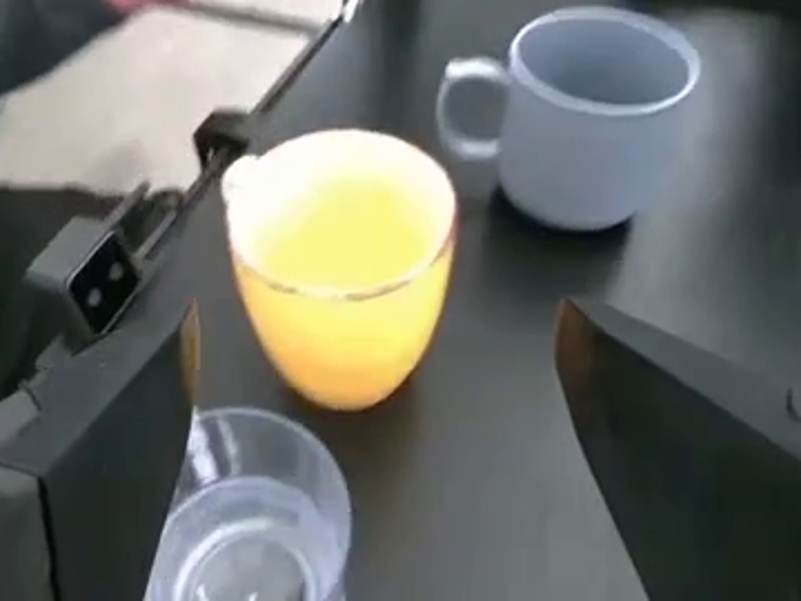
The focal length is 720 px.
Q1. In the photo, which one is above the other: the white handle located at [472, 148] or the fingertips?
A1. the white handle located at [472, 148]

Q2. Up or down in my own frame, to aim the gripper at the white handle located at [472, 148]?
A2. down

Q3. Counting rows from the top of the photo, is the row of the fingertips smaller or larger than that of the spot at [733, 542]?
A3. smaller

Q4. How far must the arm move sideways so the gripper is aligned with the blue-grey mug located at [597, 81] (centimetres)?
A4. right: 14.2 cm

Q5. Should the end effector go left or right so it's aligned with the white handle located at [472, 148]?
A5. right

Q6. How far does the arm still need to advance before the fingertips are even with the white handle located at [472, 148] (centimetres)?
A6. 28.7 cm

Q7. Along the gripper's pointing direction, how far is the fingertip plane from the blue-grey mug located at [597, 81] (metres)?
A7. 0.281 m

